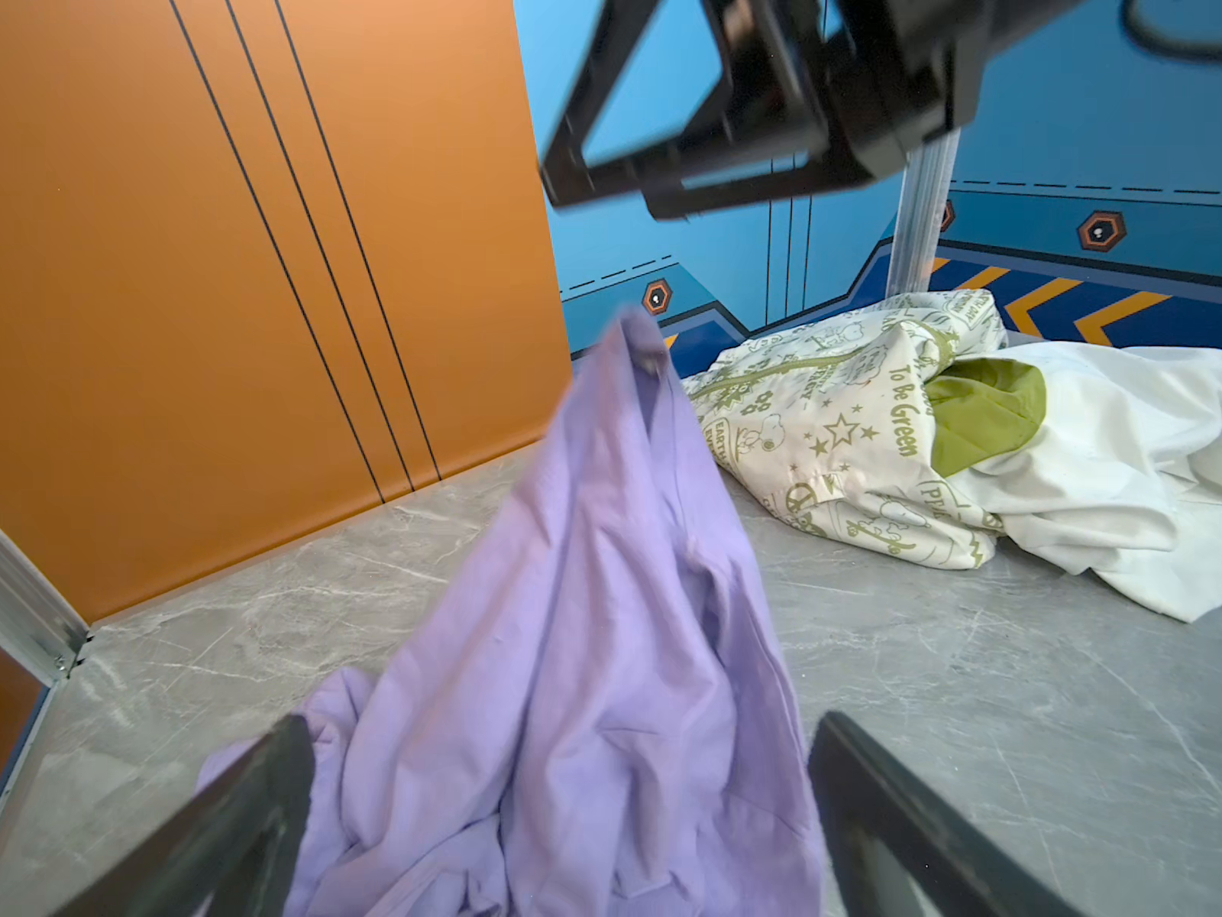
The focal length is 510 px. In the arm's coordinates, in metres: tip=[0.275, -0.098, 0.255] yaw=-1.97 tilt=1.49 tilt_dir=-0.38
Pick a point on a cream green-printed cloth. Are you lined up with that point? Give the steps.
Cream green-printed cloth: at (849, 429)
Spot straight below the gripper: below the image
Gap right in the image ≈ 0.208 m
Gap up in the image ≈ 0.306 m
Image right, in the arm's axes = (cos(yaw), sin(yaw)) = (cos(-1.97), sin(-1.97)) = (-0.389, -0.921)
Image up, in the arm's axes = (-sin(yaw), cos(yaw)) = (0.921, -0.389)
Move = gap right * image right + gap up * image up = 0.208 * (-0.389, -0.921) + 0.306 * (0.921, -0.389) = (0.201, -0.311) m
Goal = tip + move = (0.275, -0.098) + (0.201, -0.311) = (0.476, -0.409) m
Distance to move = sqrt(0.201^2 + (-0.311)^2) = 0.370 m
Lined up (within 0.02 m)? 0.370 >= 0.02, so no
